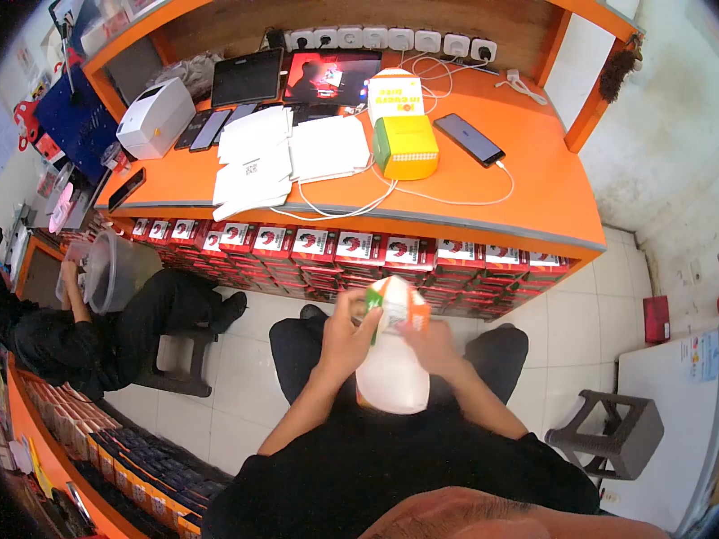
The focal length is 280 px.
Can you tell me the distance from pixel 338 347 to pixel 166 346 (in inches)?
44.31

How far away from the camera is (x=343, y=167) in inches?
19.72

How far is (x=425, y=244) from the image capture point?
2.160 ft

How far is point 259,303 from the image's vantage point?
129.6 cm

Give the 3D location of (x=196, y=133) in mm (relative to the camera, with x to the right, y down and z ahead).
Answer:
(-469, -383, 610)

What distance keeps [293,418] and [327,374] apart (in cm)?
9.4

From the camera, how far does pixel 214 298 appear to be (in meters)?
1.132

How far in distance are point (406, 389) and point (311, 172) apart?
423 millimetres

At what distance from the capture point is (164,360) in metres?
1.017

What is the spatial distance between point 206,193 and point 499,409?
27.20 inches

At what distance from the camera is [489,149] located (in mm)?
511

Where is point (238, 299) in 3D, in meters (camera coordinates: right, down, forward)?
(-0.601, 0.150, 1.267)

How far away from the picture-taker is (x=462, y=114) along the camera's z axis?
68.9 centimetres

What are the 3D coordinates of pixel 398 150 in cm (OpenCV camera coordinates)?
(6.5, -20.4, 43.6)

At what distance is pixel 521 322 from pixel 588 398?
22.17 inches

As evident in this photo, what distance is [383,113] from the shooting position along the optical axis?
1.581 feet

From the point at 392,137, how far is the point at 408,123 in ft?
0.157

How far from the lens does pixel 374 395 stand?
388 mm
